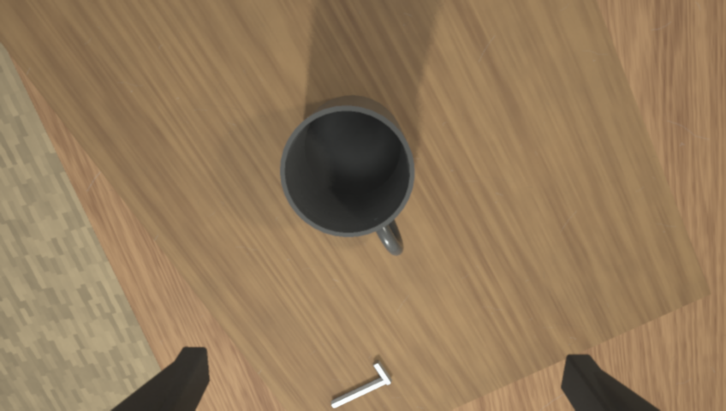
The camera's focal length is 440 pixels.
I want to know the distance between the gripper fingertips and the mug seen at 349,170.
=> 245 millimetres
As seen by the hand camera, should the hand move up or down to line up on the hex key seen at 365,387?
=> down
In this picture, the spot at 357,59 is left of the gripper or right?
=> left
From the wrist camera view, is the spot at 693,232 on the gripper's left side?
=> no
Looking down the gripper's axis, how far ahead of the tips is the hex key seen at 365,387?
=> 245 millimetres
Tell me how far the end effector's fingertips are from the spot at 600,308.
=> 347 millimetres
